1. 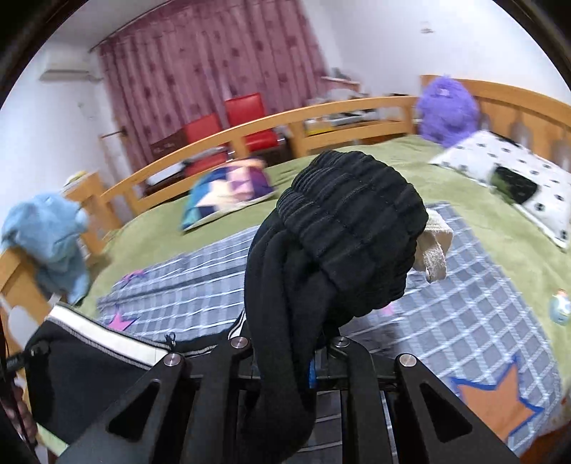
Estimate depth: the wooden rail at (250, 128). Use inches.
35.2 inches.

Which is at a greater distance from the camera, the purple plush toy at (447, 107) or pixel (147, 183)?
Pixel (147, 183).

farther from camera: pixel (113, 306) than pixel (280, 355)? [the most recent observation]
Yes.

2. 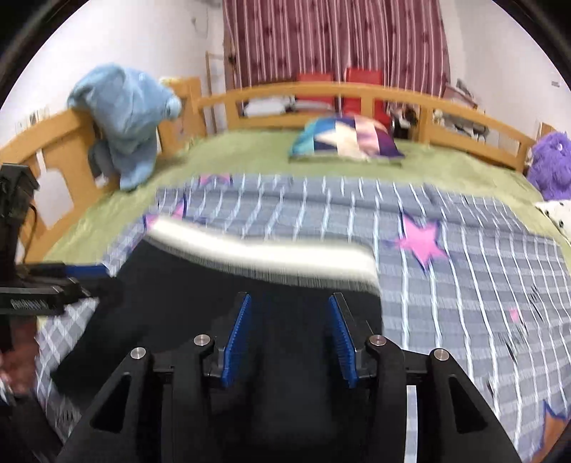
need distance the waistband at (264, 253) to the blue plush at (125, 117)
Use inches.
26.0 inches.

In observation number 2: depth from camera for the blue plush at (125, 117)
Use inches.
17.8 inches.

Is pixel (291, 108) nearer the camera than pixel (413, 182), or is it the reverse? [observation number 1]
Pixel (413, 182).

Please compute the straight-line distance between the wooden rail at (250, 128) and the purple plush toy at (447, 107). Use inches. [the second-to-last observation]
37.0 inches.

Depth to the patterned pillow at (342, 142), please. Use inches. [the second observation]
24.3 inches.

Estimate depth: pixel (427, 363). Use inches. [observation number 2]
2.4 inches.

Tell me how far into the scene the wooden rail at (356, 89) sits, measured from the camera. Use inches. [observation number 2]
28.9 inches.

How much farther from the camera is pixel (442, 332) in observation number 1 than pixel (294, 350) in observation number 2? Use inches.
3.8 inches.

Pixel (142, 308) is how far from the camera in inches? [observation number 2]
7.6 inches.

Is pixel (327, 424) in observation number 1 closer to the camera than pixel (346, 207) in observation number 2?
Yes.

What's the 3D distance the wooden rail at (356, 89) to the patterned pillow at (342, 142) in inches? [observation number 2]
15.0 inches.

